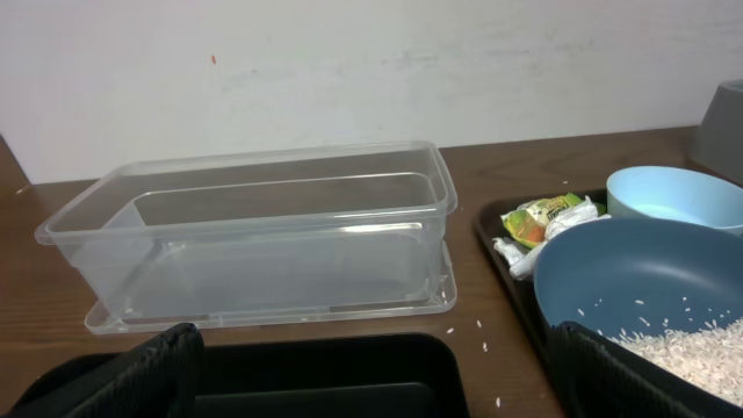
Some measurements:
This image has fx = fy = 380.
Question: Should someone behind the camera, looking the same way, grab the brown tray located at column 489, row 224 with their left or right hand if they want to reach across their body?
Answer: left

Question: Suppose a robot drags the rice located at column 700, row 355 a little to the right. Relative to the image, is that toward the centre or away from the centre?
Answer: away from the centre

